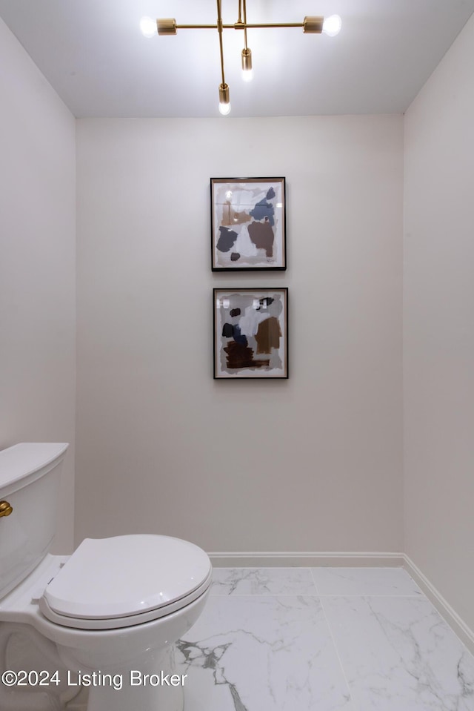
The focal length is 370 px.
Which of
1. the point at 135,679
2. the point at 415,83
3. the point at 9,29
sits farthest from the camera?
the point at 415,83

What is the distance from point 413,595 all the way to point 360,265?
1.57 meters

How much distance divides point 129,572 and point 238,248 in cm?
145

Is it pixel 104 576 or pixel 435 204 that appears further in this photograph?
pixel 435 204

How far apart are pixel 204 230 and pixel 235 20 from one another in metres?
0.82

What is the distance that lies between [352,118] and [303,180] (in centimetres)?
40

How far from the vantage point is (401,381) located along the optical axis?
1.90m

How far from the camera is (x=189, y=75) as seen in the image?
5.25ft

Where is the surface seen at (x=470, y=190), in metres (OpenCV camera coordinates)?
(0.88, -0.62, 1.40)

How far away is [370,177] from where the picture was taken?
1.88 meters

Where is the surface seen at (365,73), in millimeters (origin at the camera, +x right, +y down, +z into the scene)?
(557, -1222, 1604)

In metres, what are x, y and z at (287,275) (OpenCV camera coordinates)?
(0.26, -0.41, 1.90)

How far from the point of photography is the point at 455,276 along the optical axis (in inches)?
58.5

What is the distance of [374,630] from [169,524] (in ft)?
3.31

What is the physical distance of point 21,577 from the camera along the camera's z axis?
110 cm

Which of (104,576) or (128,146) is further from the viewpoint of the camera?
(128,146)

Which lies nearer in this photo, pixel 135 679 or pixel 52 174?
pixel 135 679

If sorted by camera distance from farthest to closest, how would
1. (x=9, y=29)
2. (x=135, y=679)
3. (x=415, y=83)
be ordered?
(x=415, y=83) → (x=9, y=29) → (x=135, y=679)

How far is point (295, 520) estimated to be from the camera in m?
1.90

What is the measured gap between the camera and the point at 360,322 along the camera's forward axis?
1.90m

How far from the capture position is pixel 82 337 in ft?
6.24

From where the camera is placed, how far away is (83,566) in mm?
1095

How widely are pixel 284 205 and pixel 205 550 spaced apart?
180 centimetres
